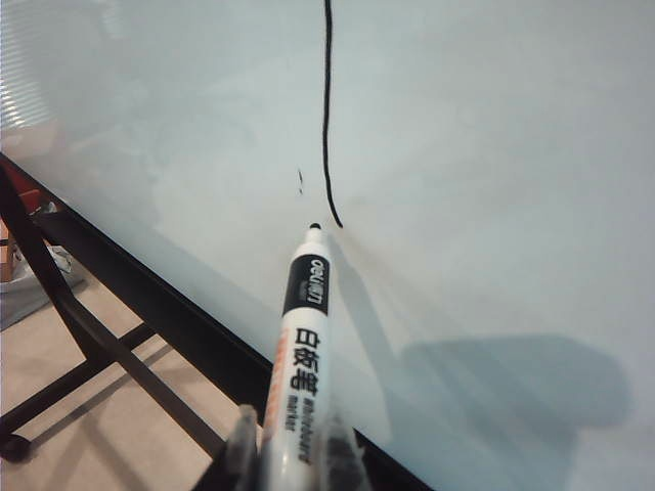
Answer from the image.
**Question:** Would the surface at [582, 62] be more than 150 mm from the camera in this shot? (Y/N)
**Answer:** N

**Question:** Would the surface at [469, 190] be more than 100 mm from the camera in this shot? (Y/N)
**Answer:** Y

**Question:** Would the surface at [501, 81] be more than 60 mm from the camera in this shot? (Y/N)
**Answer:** Y

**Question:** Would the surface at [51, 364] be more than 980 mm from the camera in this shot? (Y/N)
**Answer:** Y

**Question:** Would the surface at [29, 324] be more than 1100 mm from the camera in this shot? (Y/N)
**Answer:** Y

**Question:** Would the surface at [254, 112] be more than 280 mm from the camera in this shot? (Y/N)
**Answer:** N

